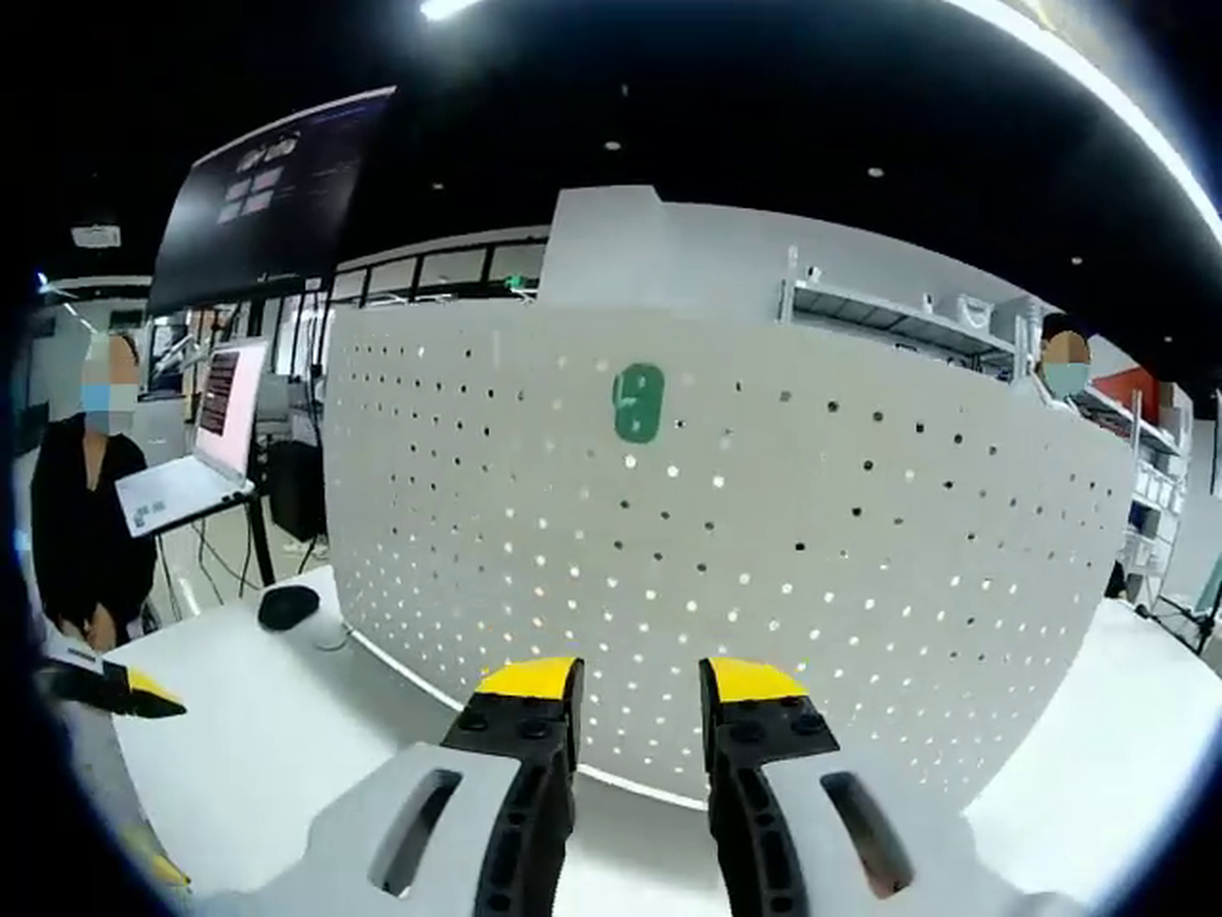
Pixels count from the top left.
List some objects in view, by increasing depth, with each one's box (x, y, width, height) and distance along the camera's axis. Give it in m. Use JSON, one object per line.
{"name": "white pegboard", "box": [325, 302, 805, 502], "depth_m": 0.178}
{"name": "metal shelf", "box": [792, 281, 224, 82], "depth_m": 1.960}

